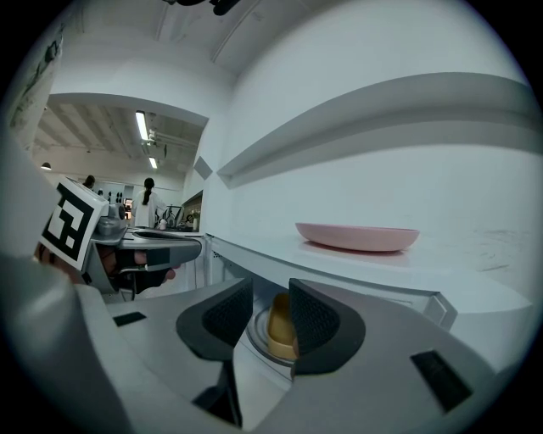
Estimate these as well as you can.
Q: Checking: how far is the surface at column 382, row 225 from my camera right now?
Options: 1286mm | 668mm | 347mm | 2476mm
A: 347mm
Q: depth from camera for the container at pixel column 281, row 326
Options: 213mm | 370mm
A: 213mm
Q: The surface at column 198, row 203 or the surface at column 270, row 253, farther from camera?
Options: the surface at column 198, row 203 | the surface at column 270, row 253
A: the surface at column 198, row 203
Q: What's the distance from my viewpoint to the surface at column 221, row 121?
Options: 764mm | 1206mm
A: 1206mm
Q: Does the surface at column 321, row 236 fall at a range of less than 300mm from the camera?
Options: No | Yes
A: Yes
